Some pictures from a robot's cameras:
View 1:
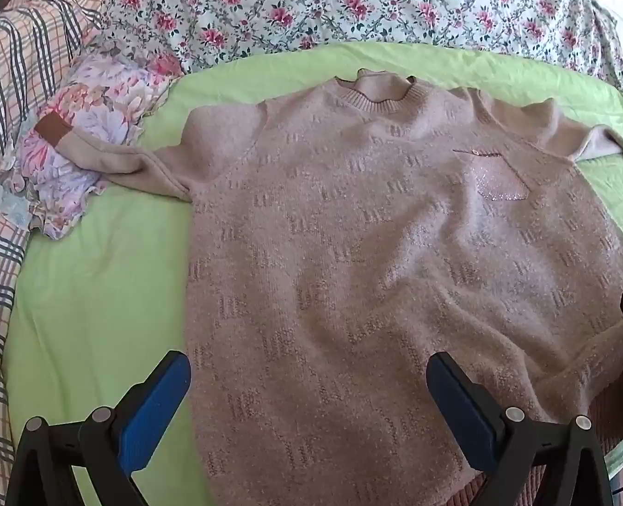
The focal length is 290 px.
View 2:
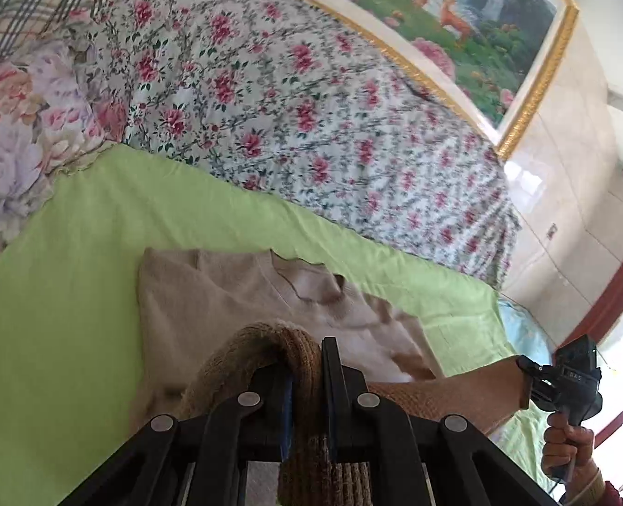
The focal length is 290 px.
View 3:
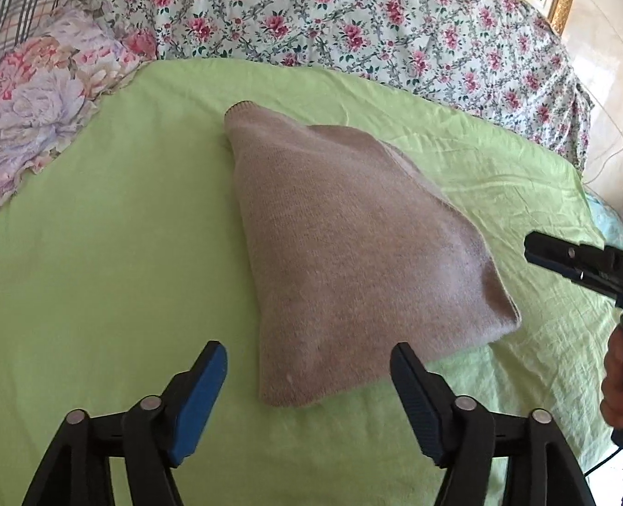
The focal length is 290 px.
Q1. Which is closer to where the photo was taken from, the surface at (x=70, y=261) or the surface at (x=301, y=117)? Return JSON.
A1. {"result": "surface at (x=70, y=261)"}

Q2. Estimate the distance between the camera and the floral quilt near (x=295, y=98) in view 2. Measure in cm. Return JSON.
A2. {"result_cm": 48.9}

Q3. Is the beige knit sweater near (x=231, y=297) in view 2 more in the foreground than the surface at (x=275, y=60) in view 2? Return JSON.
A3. {"result": true}

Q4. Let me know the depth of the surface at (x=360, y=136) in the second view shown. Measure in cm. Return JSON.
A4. {"result_cm": 54.3}

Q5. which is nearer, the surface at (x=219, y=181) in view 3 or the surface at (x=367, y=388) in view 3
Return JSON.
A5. {"result": "surface at (x=367, y=388) in view 3"}

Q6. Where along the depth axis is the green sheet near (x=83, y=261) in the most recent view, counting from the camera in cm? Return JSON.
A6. {"result_cm": 18.6}

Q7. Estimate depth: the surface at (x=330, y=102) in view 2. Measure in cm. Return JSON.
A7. {"result_cm": 48.8}

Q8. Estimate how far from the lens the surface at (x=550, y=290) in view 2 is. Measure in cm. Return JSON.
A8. {"result_cm": 154.7}

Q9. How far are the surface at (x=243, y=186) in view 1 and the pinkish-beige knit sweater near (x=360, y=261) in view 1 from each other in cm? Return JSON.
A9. {"result_cm": 15.8}

